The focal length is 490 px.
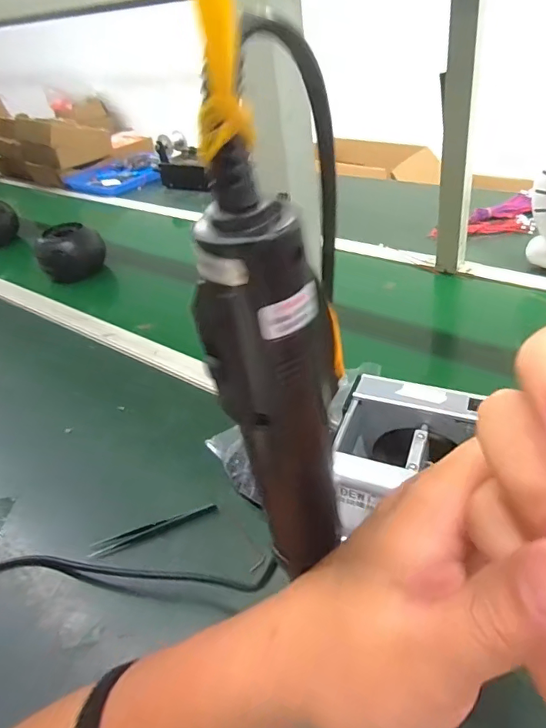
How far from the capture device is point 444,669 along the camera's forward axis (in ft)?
0.450

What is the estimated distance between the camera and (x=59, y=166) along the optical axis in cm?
161.5

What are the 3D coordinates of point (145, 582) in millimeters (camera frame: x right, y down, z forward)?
(-115, 198, 480)

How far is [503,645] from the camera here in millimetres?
127

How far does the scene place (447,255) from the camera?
2.626 ft

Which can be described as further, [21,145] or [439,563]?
[21,145]

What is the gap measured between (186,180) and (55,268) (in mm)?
572

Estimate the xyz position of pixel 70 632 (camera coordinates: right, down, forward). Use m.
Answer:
(-0.170, 0.224, 0.450)

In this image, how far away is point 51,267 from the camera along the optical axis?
100.7 cm

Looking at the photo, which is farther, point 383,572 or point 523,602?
point 383,572

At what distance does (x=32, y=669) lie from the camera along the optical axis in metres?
0.434

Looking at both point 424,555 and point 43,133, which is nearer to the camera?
point 424,555

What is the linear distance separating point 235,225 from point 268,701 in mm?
164

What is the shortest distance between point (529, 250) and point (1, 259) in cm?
132.5

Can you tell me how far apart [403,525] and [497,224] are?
91.6 cm

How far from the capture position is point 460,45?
612mm

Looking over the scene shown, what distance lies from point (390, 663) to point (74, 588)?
0.416 meters

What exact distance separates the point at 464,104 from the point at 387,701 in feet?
2.419

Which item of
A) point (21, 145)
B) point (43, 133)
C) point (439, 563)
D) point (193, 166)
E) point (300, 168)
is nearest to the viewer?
point (439, 563)

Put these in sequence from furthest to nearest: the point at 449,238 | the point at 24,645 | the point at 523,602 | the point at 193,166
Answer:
the point at 193,166 > the point at 449,238 > the point at 24,645 > the point at 523,602

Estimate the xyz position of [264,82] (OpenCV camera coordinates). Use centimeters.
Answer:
(-0.6, -20.8, 34.3)

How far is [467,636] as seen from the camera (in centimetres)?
13.3

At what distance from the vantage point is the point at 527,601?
12.2cm
